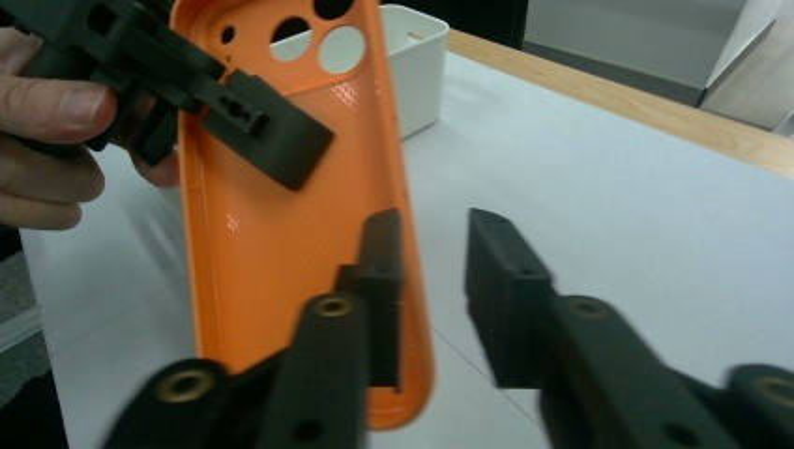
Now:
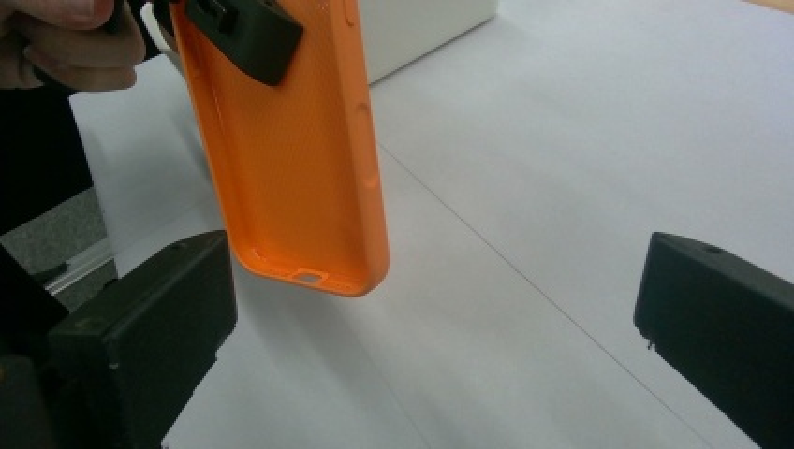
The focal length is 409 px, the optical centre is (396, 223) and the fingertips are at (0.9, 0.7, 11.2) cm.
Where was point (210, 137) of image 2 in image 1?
[198, 249]
